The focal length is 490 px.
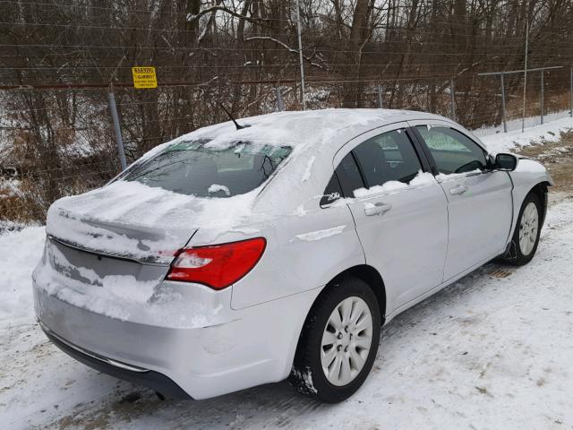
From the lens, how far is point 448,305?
400 cm

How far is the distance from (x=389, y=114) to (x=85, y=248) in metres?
2.29

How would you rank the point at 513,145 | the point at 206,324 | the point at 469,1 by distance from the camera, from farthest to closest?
the point at 469,1, the point at 513,145, the point at 206,324

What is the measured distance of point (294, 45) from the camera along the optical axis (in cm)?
1203

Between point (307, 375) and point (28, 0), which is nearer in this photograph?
point (307, 375)

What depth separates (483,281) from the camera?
14.6ft

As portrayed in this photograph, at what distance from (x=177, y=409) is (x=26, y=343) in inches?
63.8

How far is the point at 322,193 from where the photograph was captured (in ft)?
9.09

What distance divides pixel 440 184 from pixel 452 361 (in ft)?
4.03

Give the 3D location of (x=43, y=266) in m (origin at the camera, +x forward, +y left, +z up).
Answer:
(2.90, 1.43, -0.30)

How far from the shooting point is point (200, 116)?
892 centimetres

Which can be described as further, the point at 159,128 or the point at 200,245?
the point at 159,128

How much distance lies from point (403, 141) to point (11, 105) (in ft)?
18.8

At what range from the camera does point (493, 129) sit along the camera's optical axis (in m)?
16.6

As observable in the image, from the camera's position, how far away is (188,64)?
364 inches

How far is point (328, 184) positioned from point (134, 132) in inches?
245

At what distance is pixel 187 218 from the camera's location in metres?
2.38

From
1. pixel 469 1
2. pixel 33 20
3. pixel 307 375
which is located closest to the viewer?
pixel 307 375

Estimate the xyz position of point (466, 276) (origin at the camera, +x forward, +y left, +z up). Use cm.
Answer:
(460, -168, -57)

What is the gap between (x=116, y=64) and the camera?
28.1 ft

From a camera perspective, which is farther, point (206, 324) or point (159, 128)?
point (159, 128)

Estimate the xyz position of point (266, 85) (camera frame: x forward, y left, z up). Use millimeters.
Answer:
(9992, 408, 2620)

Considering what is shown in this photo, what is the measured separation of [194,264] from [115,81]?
7271 millimetres
